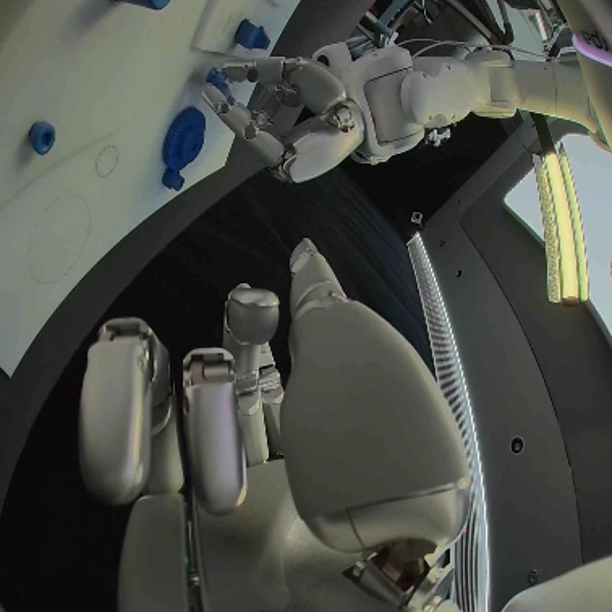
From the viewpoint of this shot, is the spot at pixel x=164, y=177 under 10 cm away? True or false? false
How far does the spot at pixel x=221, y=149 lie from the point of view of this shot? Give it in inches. 12.4
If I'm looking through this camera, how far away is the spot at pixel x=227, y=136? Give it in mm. 306
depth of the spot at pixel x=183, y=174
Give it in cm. 25.6
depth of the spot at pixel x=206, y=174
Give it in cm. 32.1
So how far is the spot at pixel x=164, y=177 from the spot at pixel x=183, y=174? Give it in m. 0.054
